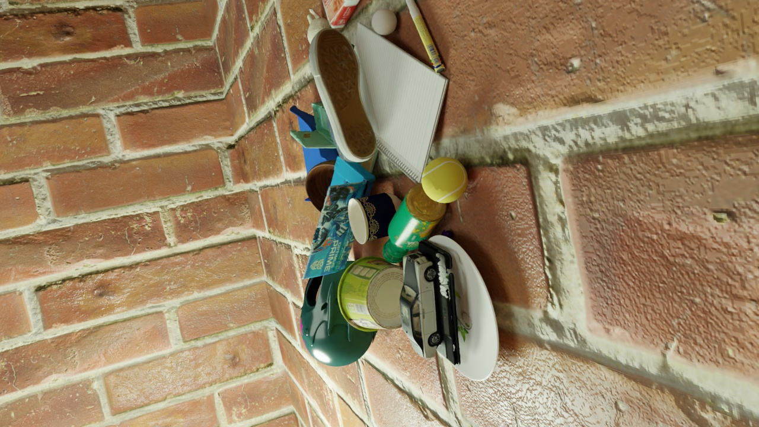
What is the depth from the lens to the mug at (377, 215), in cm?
102.3
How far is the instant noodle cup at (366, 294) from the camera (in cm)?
103.3
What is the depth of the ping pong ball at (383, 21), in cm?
86.8
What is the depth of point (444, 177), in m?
0.741
